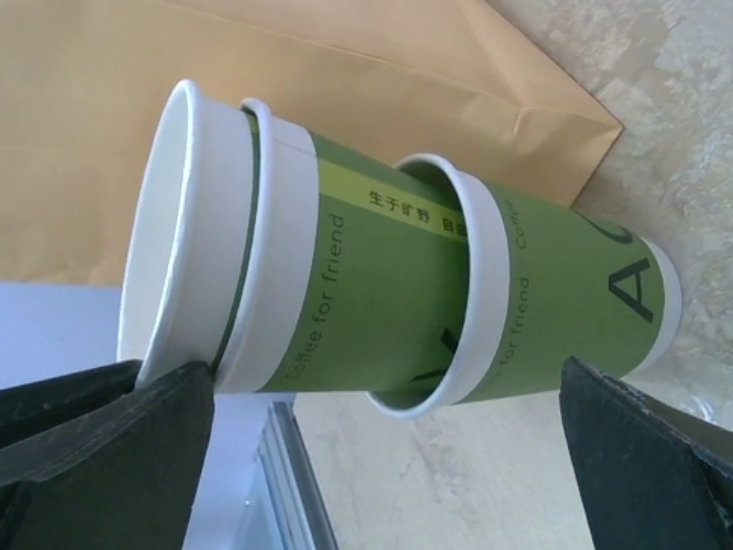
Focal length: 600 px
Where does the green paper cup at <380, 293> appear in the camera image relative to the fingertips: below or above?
Above
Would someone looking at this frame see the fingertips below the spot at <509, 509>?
No
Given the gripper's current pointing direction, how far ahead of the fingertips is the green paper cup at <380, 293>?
Roughly 1.8 cm
